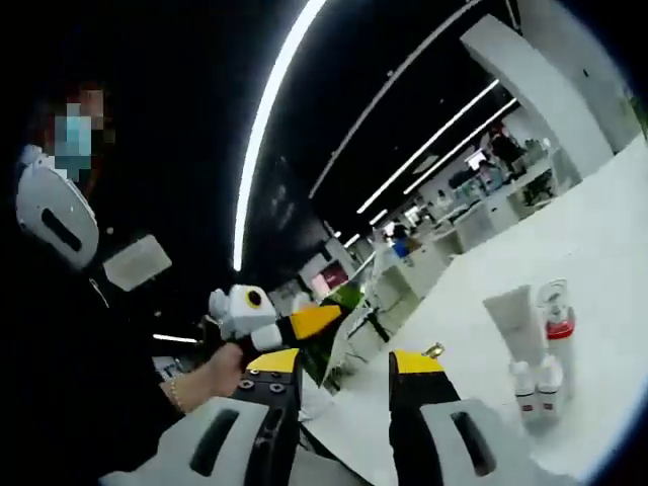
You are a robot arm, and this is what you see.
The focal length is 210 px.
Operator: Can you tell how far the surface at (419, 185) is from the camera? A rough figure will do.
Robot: 514 centimeters.
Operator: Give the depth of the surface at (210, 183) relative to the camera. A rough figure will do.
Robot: 229 centimeters.
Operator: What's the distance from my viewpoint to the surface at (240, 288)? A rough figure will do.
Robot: 26 centimeters.
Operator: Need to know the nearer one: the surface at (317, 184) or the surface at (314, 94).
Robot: The surface at (314, 94).
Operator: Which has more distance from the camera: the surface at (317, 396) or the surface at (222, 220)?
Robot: The surface at (222, 220).
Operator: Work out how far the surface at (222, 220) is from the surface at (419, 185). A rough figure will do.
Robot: 470 centimeters.
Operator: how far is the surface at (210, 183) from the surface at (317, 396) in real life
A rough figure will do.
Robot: 269 centimeters.
